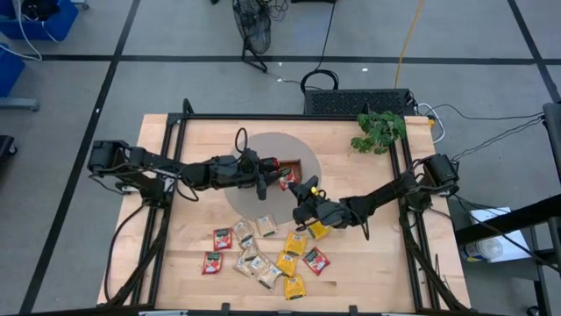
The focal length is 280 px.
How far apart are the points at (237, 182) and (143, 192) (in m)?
0.314
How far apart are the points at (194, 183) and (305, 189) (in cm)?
31.6
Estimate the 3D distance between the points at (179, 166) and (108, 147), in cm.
17.5
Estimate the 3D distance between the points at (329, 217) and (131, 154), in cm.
52.4
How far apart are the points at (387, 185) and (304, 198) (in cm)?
23.8
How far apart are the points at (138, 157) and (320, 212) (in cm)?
50.8
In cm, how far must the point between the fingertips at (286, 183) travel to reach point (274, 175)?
5.8
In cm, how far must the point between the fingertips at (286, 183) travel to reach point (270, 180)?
5.9
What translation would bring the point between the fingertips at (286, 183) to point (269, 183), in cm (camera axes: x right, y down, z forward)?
-5.2, -0.3, -3.1
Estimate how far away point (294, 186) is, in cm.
87.1
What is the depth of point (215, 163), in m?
0.751
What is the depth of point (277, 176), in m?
0.867
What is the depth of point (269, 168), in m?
0.899
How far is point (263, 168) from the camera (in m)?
0.893
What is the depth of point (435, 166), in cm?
67.5
